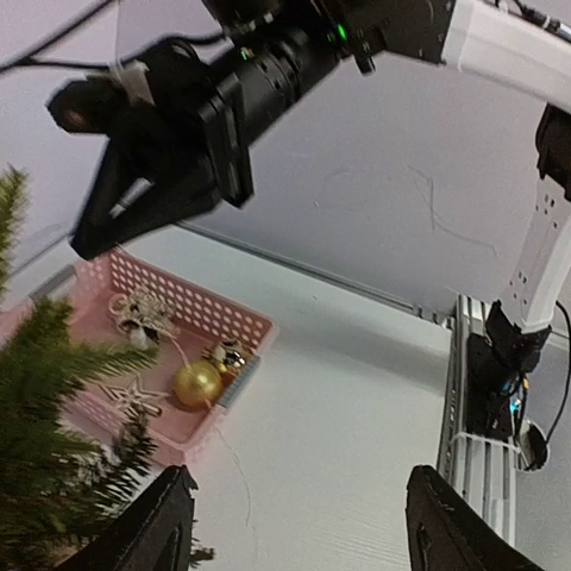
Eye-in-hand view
To line up with the gold ball at (199, 387), the gripper must shift left.
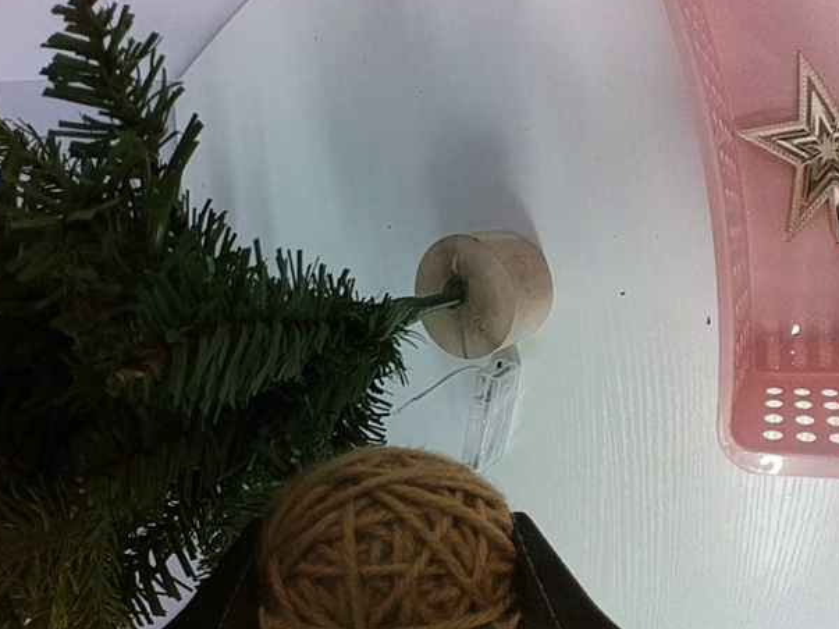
To line up with the gold star ornament, the gripper must shift right.
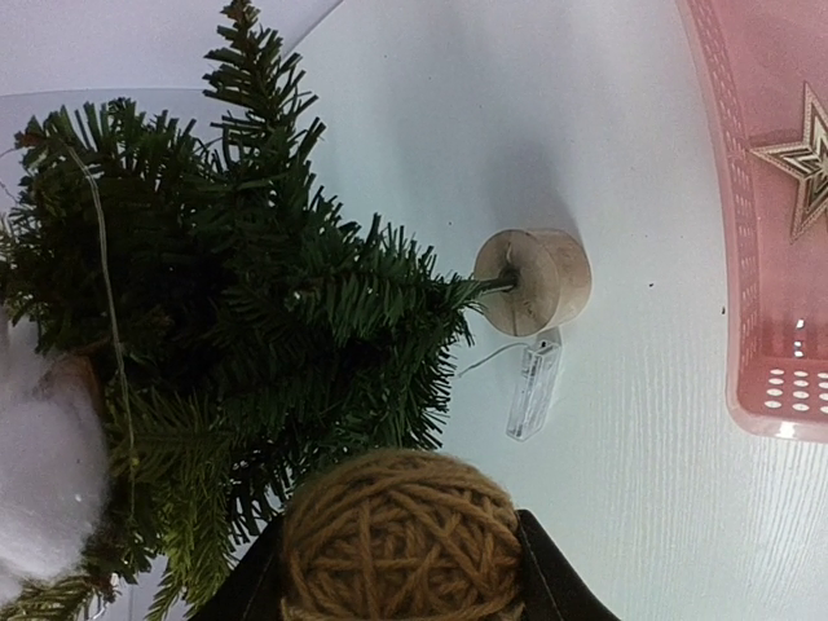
To line up with the pink basket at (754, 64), the gripper must shift right.
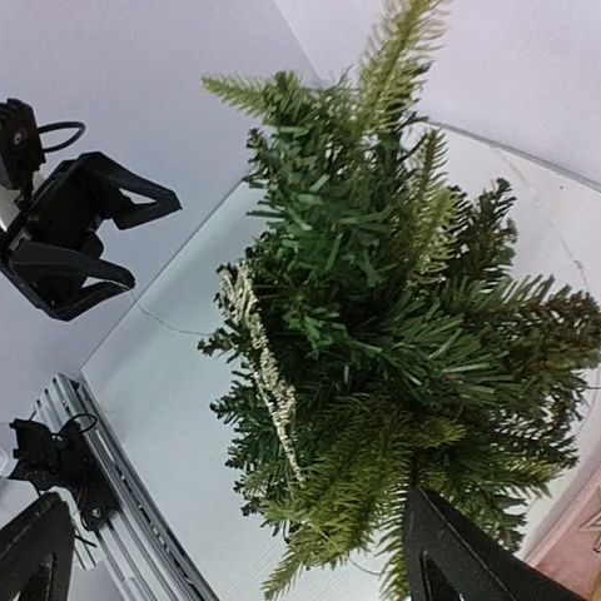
To line up with the tree, the gripper must shift right.
